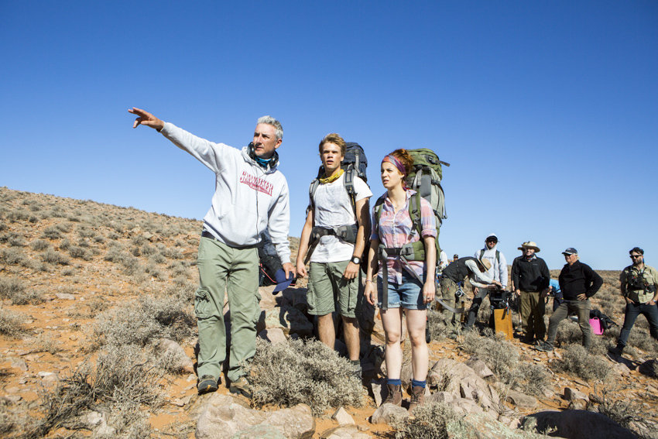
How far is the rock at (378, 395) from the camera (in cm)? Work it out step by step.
Opposite edges: (373, 380), (378, 406)
Actual size ≈ 26.5 cm
Size in the image = √((378 - 373)² + (406 - 380)²) = 26 px
Focal length ≈ 360 px
Distance from the camera = focal length × actual size / size in the image = 360 × 26.5 / 26 = 366.9 cm
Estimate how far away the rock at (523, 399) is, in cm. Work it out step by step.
Opposite edges: (506, 394), (537, 405)
Actual size ≈ 39.1 cm
Size in the image = √((537 - 506)² + (405 - 394)²) = 33 px
Distance from the camera = focal length × actual size / size in the image = 360 × 39.1 / 33 = 426.5 cm
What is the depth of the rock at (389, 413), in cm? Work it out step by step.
Opposite edges: (371, 415), (409, 415)
Actual size ≈ 32.4 cm
Size in the image = 409 - 371 = 38 px
Distance from the camera = focal length × actual size / size in the image = 360 × 32.4 / 38 = 306.9 cm
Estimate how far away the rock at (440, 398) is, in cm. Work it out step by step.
Opposite edges: (429, 397), (454, 399)
Actual size ≈ 23.8 cm
Size in the image = √((454 - 429)² + (399 - 397)²) = 25 px
Distance from the camera = focal length × actual size / size in the image = 360 × 23.8 / 25 = 342.7 cm
